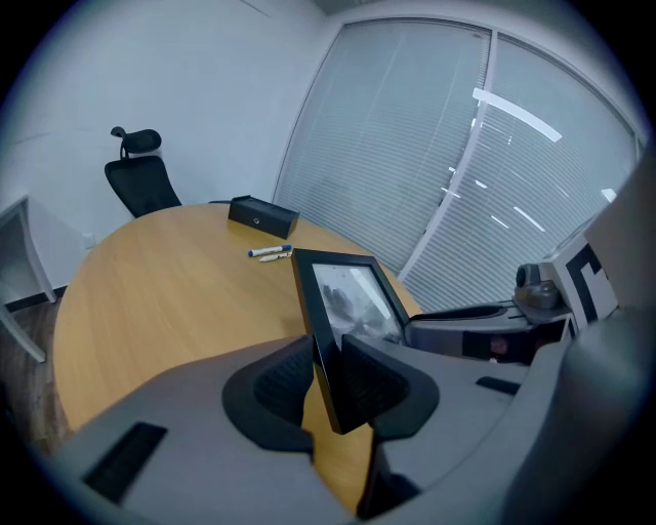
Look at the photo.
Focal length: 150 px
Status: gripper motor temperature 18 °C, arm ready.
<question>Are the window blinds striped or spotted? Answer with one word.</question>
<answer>Striped</answer>
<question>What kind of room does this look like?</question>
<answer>An office or meeting room</answer>
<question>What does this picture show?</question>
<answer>A robot gripper holds a black picture frame over a wooden table that also has two markers and a black box on it, with an office chair and blinds behind.</answer>
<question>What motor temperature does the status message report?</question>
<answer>18 °C</answer>
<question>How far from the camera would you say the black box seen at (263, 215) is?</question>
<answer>About 542 millimetres</answer>
